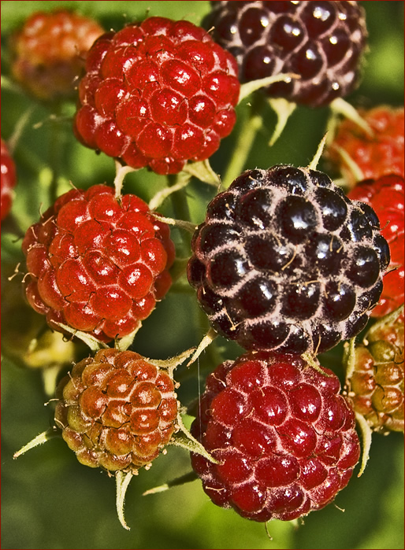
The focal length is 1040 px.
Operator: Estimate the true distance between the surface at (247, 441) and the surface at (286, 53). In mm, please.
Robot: 33 millimetres
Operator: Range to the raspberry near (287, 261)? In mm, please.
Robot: 66 millimetres
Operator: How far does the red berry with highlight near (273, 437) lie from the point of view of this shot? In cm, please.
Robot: 7.0 centimetres
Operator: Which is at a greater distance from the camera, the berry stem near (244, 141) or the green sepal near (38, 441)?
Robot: The berry stem
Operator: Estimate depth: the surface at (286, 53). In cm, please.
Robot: 8.5 centimetres
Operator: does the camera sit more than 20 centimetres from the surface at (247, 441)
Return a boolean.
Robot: False
